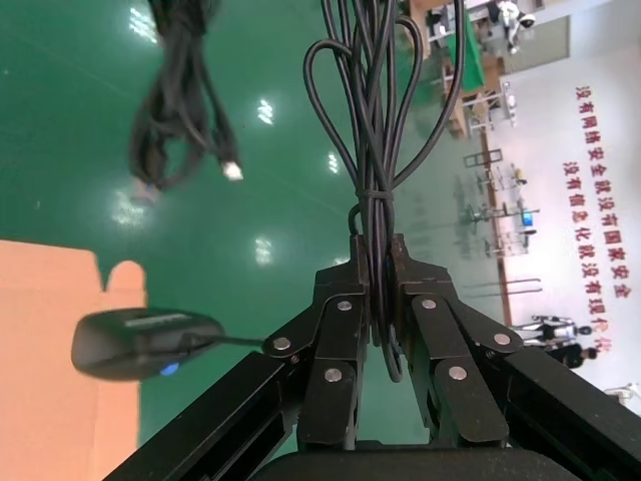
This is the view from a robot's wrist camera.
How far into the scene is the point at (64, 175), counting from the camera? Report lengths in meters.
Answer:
0.563 meters
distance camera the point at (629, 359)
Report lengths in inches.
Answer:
189.3 inches
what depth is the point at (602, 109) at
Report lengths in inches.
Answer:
216.2 inches
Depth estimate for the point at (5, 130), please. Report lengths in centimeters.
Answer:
52.1 centimeters
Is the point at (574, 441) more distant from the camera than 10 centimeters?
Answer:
no
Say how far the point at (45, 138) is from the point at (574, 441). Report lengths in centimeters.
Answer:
63.4 centimeters
